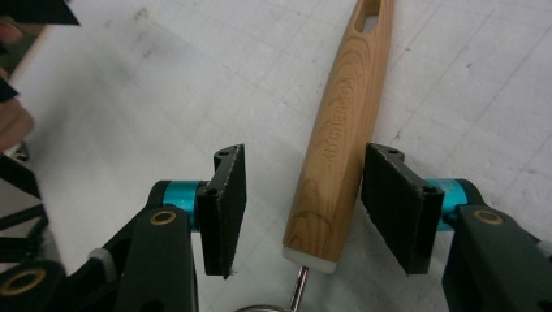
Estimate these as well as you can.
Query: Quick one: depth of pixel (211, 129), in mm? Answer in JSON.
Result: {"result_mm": 163}
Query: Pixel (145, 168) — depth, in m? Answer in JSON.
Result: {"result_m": 0.180}
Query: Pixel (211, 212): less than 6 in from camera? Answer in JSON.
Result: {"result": true}
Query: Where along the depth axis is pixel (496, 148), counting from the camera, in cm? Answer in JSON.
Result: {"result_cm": 9.6}
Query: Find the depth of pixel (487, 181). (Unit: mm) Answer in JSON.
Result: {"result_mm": 94}
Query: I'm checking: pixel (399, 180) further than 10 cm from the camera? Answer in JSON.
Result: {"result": false}
